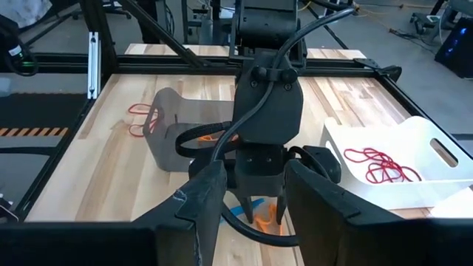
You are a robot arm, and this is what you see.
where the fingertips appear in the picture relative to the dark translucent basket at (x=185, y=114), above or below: Below.
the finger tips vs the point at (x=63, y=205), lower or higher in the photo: Higher.
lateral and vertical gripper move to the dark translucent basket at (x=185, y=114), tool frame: 11 cm left; 8 cm down.
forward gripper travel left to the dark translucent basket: 36 cm.
